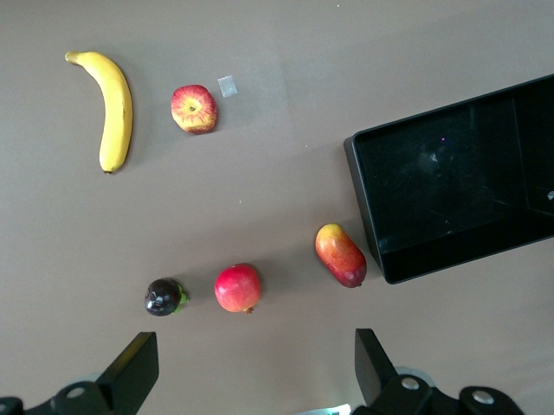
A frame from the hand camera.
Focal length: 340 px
Find the distance between the spot at (358, 26) and the camera.
A) 29.4 centimetres B) 97.2 centimetres C) 16.2 centimetres D) 53.4 centimetres

D

Need depth of the spot at (232, 51) from the camera.
A) 21.6 centimetres B) 13.7 centimetres C) 33.9 centimetres D) 53.4 centimetres

D

camera to the spot at (491, 395) longer than camera to the spot at (88, 133)?
A) No B) Yes

A

How far into the scene is the spot at (434, 89), counting from the camera?
A) 55.9 centimetres B) 29.8 centimetres

A

How far away from the viewer does the spot at (295, 26) sit?
A) 24.7 centimetres B) 53.0 centimetres

B

does the spot at (215, 151) exceed 90 centimetres in distance from the camera
A) Yes B) No

B

